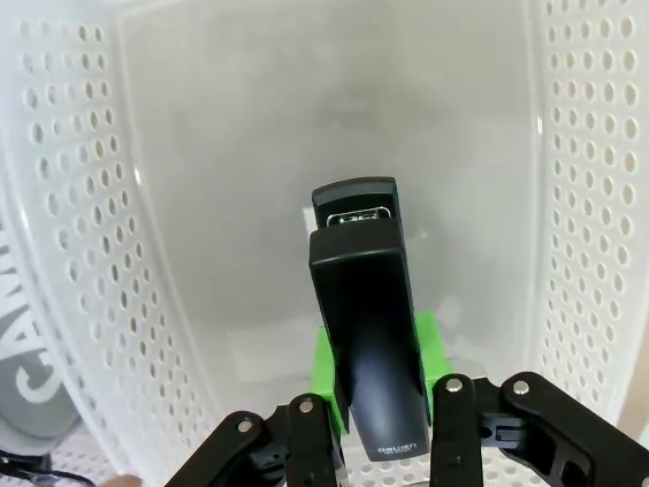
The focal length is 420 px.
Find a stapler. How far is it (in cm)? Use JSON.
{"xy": [365, 324], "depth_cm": 11.7}
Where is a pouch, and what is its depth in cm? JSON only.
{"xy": [24, 370], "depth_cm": 15.0}
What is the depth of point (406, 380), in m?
0.127
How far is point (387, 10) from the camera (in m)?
0.157
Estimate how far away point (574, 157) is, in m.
0.162
